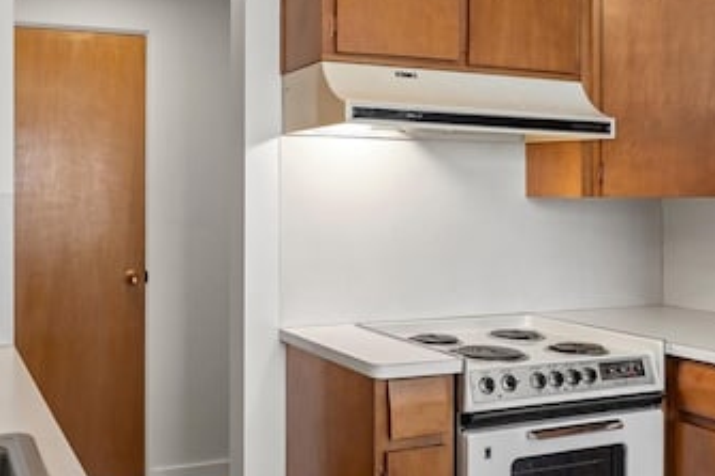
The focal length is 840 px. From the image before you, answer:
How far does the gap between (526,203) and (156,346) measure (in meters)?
1.84

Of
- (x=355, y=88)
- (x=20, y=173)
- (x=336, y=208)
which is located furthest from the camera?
(x=20, y=173)

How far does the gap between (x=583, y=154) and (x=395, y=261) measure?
75 centimetres

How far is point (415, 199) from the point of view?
3.00 meters

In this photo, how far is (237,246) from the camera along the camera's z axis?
9.07 feet

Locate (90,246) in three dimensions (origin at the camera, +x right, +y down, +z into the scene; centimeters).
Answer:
(-122, 4, 380)

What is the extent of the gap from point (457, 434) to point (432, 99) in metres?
0.97

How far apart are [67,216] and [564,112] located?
2259 millimetres

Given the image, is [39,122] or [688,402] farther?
[39,122]

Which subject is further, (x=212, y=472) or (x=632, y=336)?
(x=212, y=472)

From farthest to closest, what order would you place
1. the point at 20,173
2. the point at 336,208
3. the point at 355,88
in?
the point at 20,173, the point at 336,208, the point at 355,88

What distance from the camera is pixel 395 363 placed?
2.23 meters

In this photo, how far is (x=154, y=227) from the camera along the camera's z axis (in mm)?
3898

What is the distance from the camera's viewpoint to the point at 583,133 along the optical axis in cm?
268

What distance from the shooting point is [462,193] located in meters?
3.08

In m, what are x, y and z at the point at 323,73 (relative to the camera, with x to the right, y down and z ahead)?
(-0.10, -0.48, 2.42)

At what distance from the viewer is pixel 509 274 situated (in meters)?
3.18

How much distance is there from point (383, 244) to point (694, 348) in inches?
40.7

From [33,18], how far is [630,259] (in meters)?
2.71

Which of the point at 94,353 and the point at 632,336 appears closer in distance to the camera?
the point at 632,336

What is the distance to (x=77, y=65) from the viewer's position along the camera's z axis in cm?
375

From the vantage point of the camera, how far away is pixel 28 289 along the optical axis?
3690 millimetres

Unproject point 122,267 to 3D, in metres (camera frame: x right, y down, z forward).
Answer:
(-1.09, 0.14, 3.87)
